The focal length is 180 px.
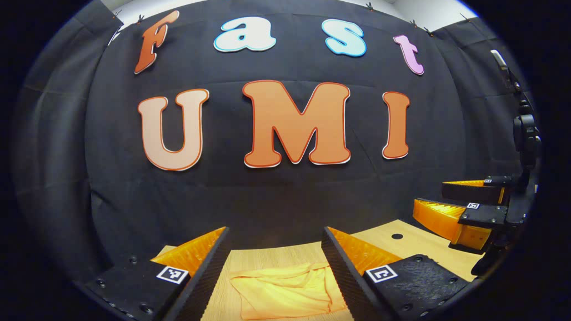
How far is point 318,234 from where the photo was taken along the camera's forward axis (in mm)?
662

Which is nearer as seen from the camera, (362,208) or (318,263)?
(318,263)

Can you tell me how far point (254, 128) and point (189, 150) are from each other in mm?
239

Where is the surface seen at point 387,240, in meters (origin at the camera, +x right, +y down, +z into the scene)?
(0.421, 0.370, 0.572)

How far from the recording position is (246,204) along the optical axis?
59.4 centimetres

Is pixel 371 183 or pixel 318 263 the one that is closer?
pixel 318 263

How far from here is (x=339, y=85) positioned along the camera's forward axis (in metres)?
0.592

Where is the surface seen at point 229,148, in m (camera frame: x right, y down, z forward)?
(-0.188, -0.045, 0.570)

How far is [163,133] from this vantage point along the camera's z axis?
0.519 m

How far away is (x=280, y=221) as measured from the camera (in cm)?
62.4

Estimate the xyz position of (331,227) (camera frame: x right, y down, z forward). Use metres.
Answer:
(0.193, 0.311, 0.666)

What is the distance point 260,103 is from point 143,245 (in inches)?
31.65

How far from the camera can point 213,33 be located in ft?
1.693

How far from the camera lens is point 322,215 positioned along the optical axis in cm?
65.0

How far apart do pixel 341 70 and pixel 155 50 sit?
2.661 feet

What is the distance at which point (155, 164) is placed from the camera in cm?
51.5

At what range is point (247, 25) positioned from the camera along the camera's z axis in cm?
51.3

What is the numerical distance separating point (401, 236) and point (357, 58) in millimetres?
881

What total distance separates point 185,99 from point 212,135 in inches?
7.45

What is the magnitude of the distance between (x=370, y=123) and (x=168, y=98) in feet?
2.567
